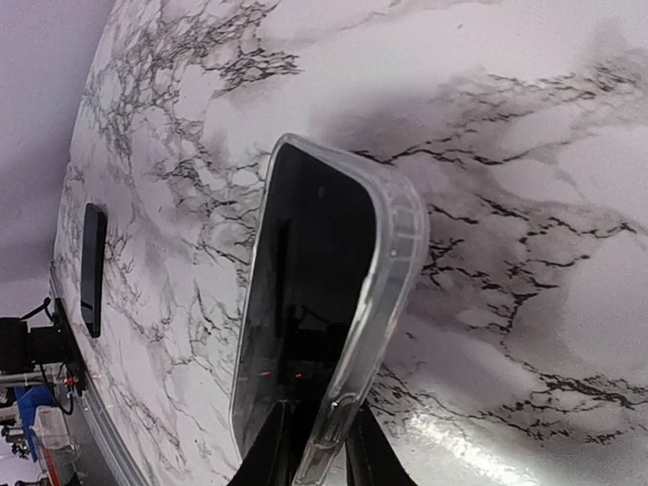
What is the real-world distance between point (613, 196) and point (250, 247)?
152 mm

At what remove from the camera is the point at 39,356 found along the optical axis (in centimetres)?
40.3

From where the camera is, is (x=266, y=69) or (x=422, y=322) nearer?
(x=422, y=322)

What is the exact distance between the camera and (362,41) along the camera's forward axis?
13.2 cm

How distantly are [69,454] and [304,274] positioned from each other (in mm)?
869

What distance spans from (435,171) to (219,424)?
0.18 m

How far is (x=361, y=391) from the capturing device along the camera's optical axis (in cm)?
7.7

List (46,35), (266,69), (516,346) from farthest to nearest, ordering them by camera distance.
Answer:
(46,35)
(266,69)
(516,346)

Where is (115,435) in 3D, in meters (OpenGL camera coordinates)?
(-0.238, -0.233, -0.324)

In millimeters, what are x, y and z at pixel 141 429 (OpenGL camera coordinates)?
(-164, -178, -268)

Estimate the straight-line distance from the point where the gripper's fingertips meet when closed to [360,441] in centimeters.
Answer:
2.4

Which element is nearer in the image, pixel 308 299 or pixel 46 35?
pixel 308 299

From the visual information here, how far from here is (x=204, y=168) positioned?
0.655 feet

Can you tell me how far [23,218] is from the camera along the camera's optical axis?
1.708ft

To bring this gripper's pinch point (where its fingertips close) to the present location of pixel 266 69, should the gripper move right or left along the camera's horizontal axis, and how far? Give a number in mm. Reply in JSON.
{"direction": "left", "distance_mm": 27}

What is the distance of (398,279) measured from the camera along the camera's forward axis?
0.238 ft

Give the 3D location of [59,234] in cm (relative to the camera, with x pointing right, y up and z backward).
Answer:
(-46.8, 1.1, -51.9)

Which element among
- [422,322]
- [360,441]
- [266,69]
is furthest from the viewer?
[266,69]

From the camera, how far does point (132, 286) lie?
26.6 centimetres

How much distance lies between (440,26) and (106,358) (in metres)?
0.41

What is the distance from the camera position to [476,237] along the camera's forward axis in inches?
4.07

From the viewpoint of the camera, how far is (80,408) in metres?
0.45

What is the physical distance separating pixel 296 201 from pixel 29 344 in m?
0.55

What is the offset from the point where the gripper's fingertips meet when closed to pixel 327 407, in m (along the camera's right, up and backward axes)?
(0.002, 0.012, 0.016)

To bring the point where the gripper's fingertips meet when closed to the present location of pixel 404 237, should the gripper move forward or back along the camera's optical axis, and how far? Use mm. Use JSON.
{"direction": "back", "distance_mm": 22}

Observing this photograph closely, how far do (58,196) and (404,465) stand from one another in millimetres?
732

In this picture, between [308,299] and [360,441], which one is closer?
[360,441]
